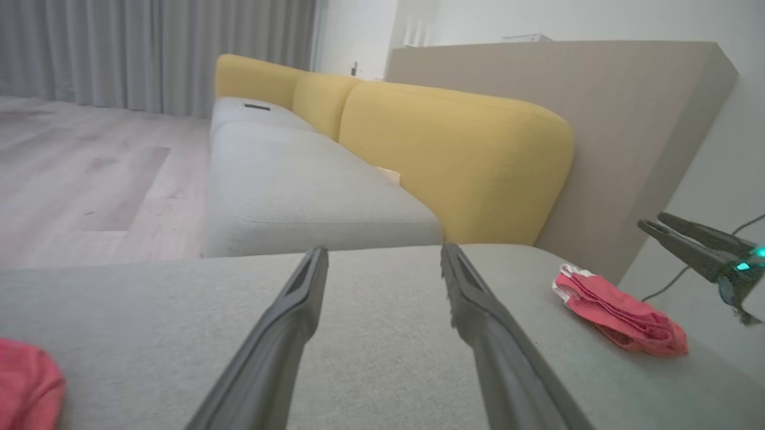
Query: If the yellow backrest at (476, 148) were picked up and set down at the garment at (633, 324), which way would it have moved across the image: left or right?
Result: right
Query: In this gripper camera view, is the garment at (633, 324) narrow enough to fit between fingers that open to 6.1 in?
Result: yes
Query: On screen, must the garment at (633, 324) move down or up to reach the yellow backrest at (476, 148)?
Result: up
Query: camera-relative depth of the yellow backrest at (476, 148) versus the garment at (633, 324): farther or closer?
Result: farther
